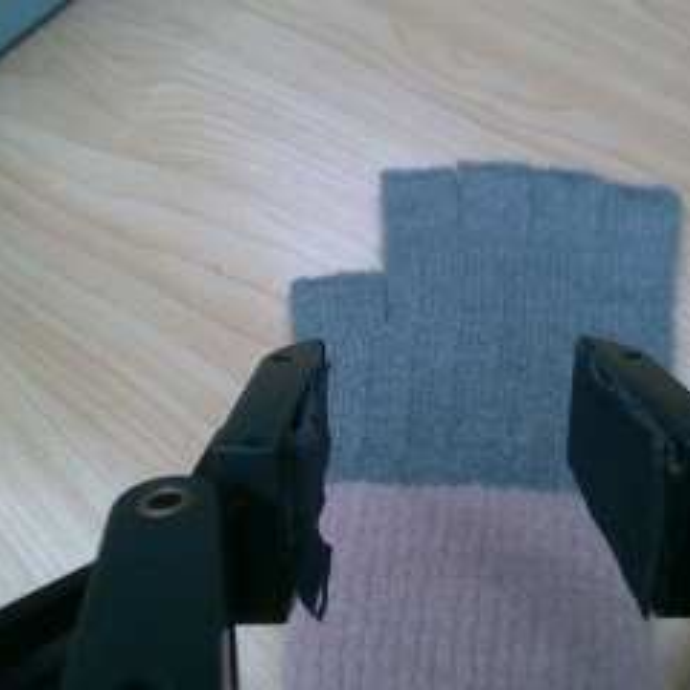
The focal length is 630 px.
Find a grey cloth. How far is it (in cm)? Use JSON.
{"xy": [533, 251], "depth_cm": 19.2}
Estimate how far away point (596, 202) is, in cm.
19.6
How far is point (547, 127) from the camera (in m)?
0.214
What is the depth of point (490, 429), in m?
0.171
